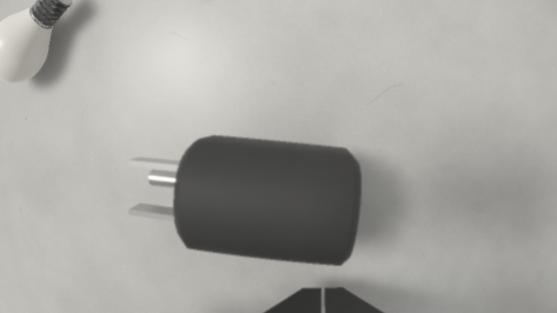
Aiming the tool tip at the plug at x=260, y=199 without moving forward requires 1.2 cm to the left and 4.0 cm up.
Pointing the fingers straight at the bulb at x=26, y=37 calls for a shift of 9.8 cm to the left and 8.9 cm up.
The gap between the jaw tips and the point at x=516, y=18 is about 11.8 cm.
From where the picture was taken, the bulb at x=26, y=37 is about 6.8 cm away.
